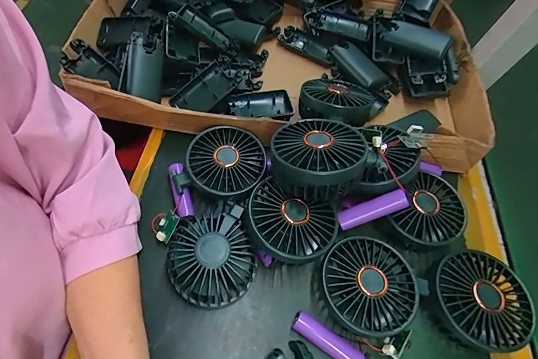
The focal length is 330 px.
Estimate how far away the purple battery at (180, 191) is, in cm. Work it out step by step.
Endpoints: (175, 163), (185, 217)
True size ≈ 6.2 cm
Apparent size = √((185 - 175)² + (217 - 163)²) = 55 px
Depth = focal length · true size / apparent size = 330 · 6.2 / 55 = 37.2 cm
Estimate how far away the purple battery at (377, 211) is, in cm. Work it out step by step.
Endpoints: (338, 223), (407, 197)
True size ≈ 7.1 cm
Apparent size = √((407 - 338)² + (223 - 197)²) = 74 px
Depth = focal length · true size / apparent size = 330 · 7.1 / 74 = 31.7 cm
